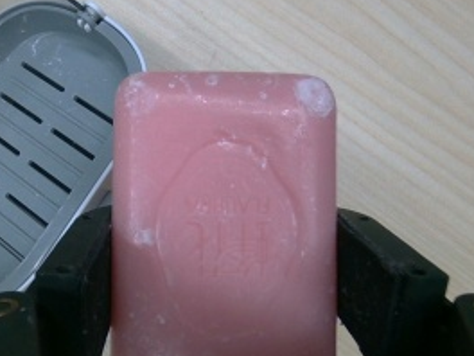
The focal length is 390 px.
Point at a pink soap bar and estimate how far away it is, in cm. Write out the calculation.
Location: (225, 214)
Endpoints: (114, 236), (334, 236)
Size in pixels = 334 - 114 = 220 px
Actual size: about 4.8 cm
Distance from the camera = focal length * actual size / size in pixels = 390 * 4.8 / 220 = 8.5 cm
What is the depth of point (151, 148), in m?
0.082
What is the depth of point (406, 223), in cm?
20.7
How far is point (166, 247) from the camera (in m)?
0.082
